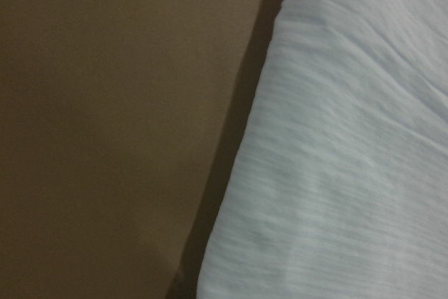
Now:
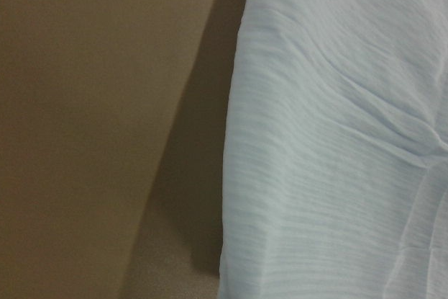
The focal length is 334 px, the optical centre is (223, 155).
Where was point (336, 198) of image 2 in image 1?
[398, 215]
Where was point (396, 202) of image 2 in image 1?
out of view
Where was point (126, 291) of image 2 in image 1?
out of view
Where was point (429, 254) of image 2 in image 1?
out of view
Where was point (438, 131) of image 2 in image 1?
out of view
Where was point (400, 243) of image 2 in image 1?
out of view
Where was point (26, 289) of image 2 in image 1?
out of view
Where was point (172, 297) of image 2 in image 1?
out of view
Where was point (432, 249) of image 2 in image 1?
out of view
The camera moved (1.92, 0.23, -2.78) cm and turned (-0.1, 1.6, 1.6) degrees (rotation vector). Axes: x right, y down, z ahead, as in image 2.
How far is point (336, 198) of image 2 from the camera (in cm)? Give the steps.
Match in image 1: (398, 215)
Lens distortion: small
Corrected for the turn = (398, 215) rotated by (0.1, -1.6, -1.6) degrees = (388, 209)
Parallax in x = 388 - 336 = 52 px
Pixels from centre = 388 - 223 = 165 px
Depth = (focal length * move right - pixels from centre * move ahead) / parallax = (334 * 1.92 - 165 * (-2.78)) / 52 = (641.28 - (-458.7)) / 52 = 1099.98 / 52 = 21.2 cm
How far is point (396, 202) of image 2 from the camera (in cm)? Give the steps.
Match in image 1: out of view, so can't triangulate
Depth by eye: about 23.2 cm
